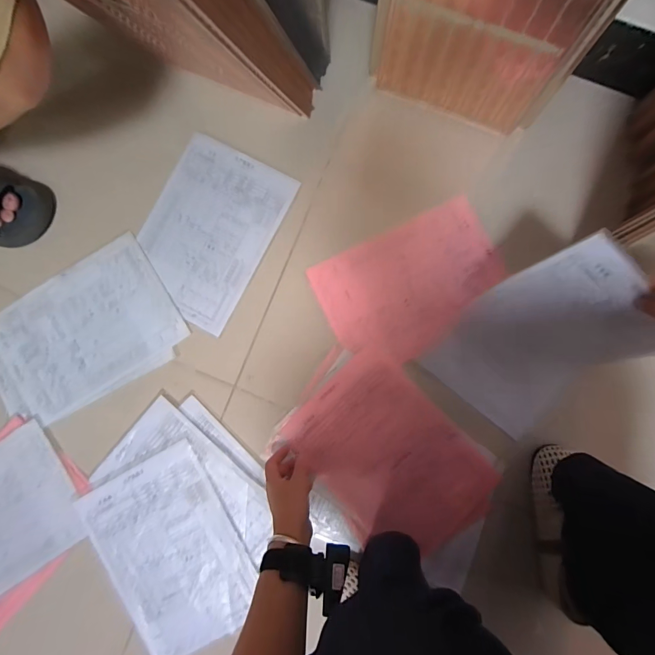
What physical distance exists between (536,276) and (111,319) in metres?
0.644

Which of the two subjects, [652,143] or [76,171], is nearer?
[652,143]

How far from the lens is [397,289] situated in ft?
1.883

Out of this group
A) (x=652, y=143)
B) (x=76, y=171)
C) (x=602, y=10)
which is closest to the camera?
(x=602, y=10)

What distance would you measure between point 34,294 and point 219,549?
52.0 cm

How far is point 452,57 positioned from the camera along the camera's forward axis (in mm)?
497

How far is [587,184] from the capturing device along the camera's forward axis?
22.54 inches

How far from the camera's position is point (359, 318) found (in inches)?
22.45

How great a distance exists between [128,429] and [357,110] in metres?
0.654

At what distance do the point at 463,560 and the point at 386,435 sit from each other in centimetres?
21.9

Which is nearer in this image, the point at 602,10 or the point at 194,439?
the point at 602,10

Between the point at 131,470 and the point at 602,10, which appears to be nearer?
the point at 602,10

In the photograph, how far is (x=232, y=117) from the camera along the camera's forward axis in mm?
602

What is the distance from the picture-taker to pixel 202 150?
1.963ft

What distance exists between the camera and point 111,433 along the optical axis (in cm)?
57.8

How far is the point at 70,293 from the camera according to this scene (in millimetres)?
589

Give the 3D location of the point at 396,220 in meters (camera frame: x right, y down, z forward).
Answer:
(0.115, -0.178, 0.579)

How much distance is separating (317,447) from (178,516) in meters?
0.248

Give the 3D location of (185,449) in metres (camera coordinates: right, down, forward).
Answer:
(-0.227, 0.196, 0.563)

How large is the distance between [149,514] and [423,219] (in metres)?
0.650

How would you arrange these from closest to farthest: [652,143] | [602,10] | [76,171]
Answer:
[602,10], [652,143], [76,171]

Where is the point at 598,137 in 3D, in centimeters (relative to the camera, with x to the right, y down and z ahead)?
(43.5, -30.4, 55.7)

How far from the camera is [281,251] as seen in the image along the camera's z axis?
23.02 inches
